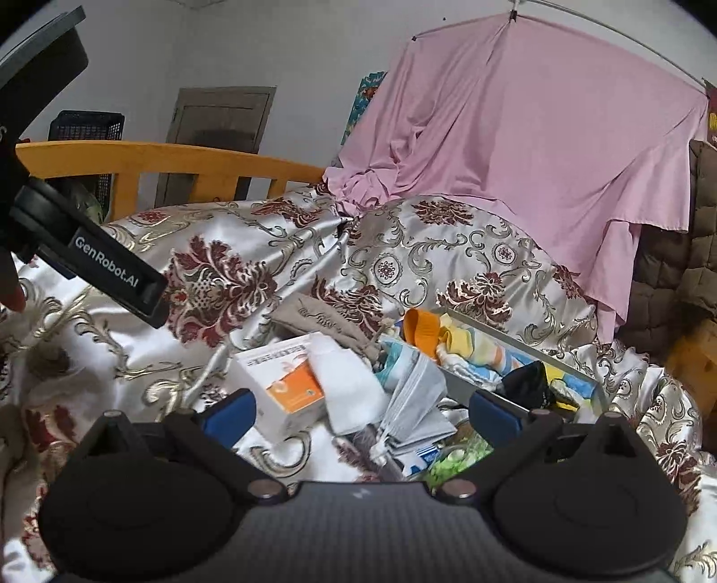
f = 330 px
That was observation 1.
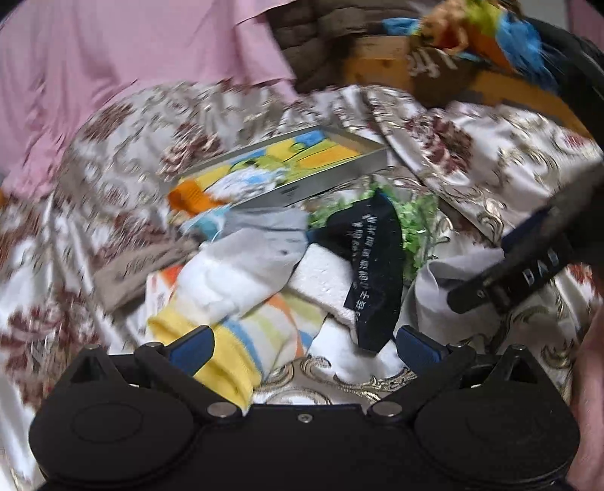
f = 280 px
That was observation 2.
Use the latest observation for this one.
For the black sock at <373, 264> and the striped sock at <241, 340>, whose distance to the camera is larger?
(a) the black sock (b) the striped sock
(a)
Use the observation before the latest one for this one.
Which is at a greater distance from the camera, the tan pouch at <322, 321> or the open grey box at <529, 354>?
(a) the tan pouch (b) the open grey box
(b)
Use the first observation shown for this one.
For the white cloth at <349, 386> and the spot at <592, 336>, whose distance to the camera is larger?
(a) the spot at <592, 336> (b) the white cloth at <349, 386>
(a)
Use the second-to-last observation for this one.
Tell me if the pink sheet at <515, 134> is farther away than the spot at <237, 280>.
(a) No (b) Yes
(b)
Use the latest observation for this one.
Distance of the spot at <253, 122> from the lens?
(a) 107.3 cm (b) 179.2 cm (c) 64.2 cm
(c)
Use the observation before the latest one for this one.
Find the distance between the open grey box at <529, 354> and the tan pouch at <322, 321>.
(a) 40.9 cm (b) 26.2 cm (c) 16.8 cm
(a)
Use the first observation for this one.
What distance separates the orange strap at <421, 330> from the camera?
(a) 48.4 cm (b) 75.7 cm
(a)
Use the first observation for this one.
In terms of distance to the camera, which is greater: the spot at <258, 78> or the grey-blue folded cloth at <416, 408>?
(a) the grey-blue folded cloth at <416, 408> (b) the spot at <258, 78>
(b)
